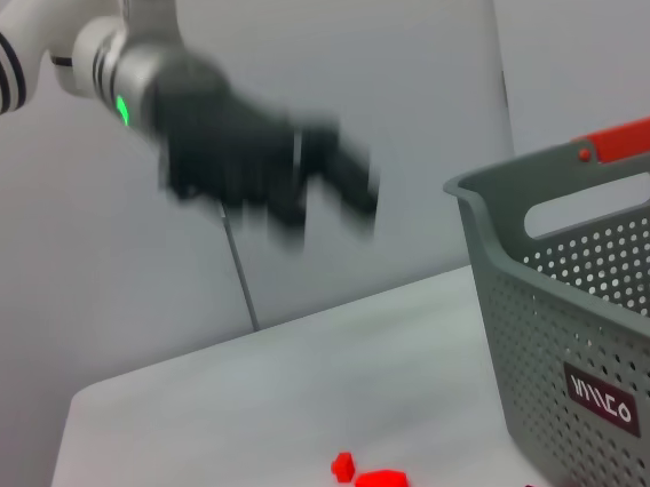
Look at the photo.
The distance between the camera and the plain grey wall seen at (365, 48) comes out to 835 millimeters.
The extra depth of pixel (450, 285) over pixel (278, 392) is 164 millimeters.
Of the pair pixel (524, 415) and pixel (199, 410), the one farther out is pixel (199, 410).
Between pixel (524, 415) and the plain grey wall seen at (365, 48), the distance is 521 millimeters.
